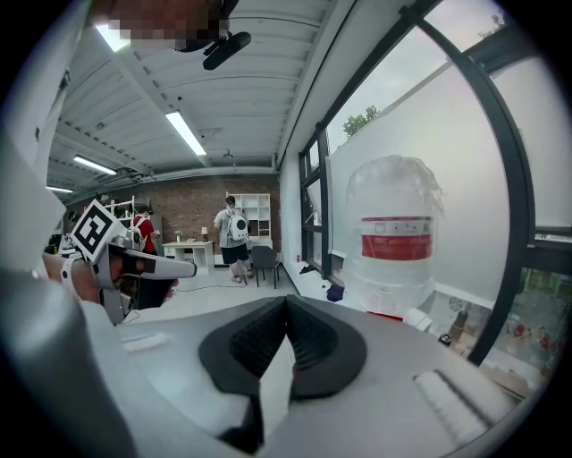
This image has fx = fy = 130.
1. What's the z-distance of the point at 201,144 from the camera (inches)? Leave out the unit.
75.2
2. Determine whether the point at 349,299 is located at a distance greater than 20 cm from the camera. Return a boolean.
true
